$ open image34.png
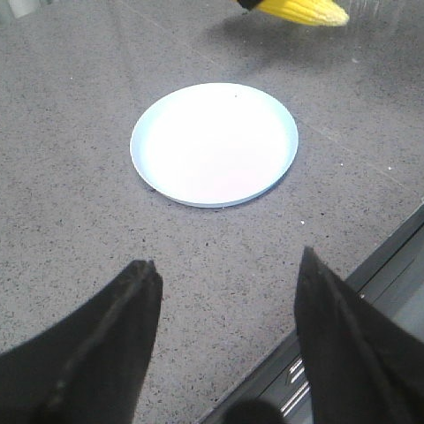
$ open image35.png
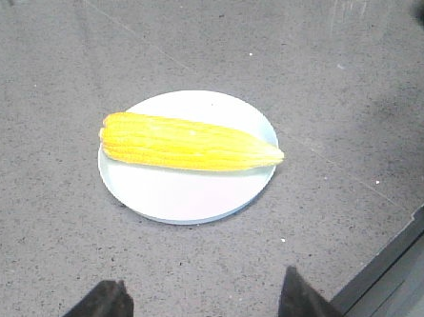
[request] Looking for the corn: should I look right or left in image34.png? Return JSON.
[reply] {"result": "right"}
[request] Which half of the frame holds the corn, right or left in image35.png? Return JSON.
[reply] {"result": "left"}
